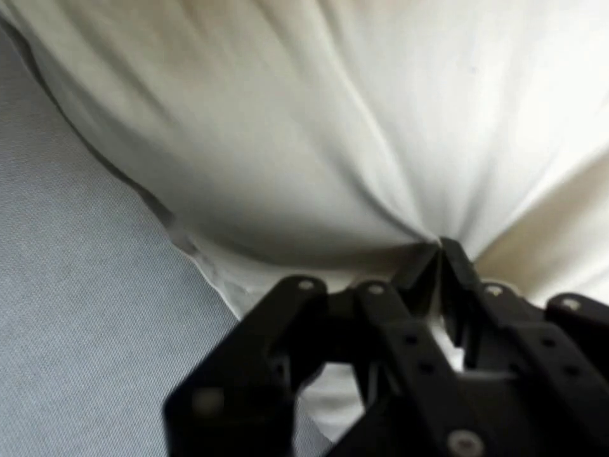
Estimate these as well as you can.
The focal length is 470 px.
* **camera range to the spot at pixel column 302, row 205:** 0.150 m
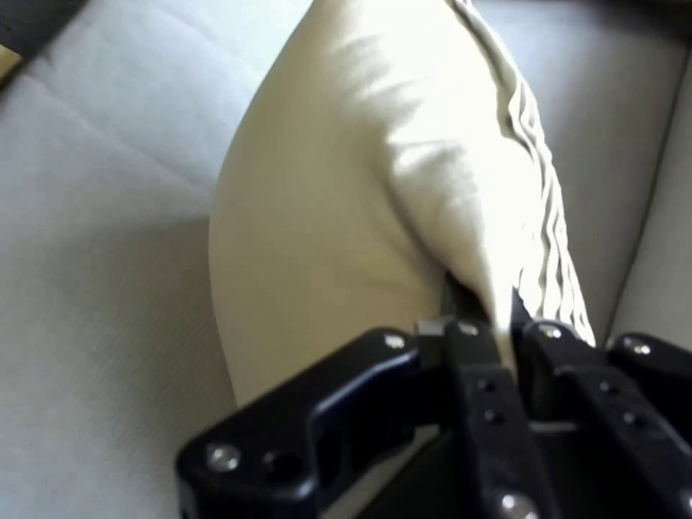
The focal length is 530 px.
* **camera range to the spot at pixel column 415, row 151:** 0.143 m
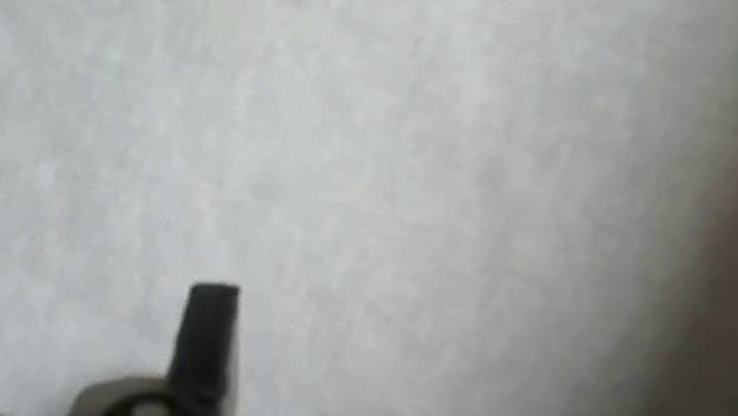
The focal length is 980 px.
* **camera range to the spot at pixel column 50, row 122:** 0.403 m
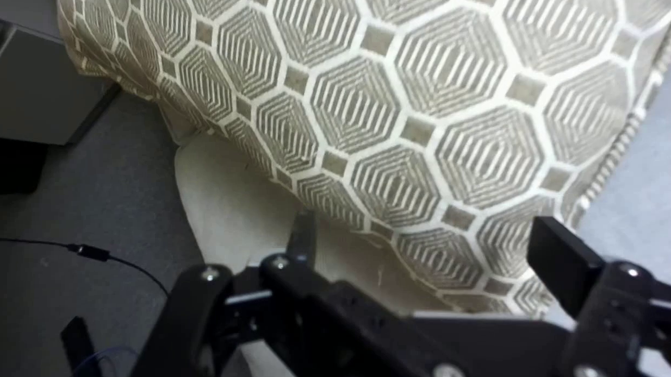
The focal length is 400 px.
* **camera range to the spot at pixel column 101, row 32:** 0.311 m
